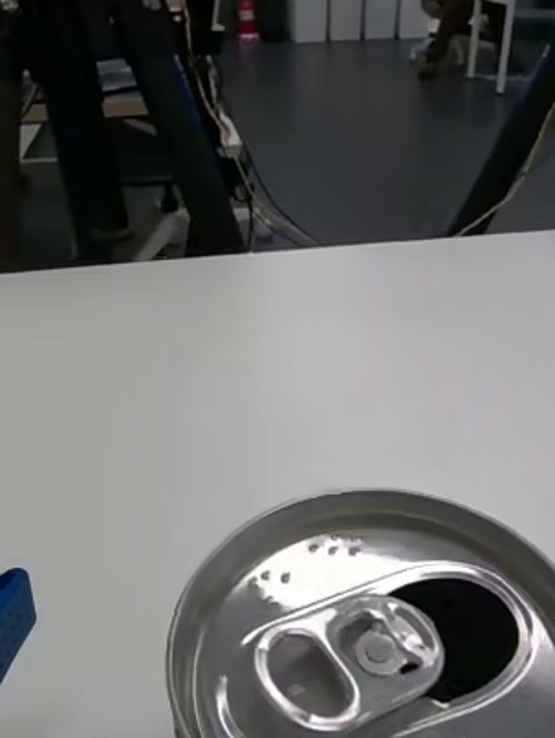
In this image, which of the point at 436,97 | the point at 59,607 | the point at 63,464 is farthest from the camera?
the point at 436,97

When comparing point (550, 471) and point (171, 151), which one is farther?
point (171, 151)

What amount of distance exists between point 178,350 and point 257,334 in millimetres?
40

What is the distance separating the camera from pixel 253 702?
3.20 inches

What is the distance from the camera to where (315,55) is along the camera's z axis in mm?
6032

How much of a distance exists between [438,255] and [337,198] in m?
2.735

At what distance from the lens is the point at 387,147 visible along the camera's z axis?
12.154 feet

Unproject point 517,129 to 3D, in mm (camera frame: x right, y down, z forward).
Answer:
(261, -260, 771)

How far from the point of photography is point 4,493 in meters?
0.264

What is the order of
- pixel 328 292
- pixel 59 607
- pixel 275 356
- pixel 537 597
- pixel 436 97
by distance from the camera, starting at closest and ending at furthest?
pixel 537 597
pixel 59 607
pixel 275 356
pixel 328 292
pixel 436 97

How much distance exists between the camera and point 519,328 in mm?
353

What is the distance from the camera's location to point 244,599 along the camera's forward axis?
0.094 m

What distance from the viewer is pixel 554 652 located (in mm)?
85

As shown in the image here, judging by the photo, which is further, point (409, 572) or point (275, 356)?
point (275, 356)

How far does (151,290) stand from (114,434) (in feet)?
0.427

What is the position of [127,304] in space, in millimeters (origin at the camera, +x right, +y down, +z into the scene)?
(-80, -34, 387)

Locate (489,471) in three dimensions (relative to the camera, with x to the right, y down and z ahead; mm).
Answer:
(79, 38, 264)

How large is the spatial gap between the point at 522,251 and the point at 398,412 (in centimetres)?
18.9

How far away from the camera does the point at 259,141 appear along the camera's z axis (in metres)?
3.867

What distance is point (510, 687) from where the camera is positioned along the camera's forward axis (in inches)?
3.23

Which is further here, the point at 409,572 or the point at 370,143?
the point at 370,143

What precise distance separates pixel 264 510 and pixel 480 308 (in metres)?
0.184

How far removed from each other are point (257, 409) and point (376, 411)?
1.96 inches
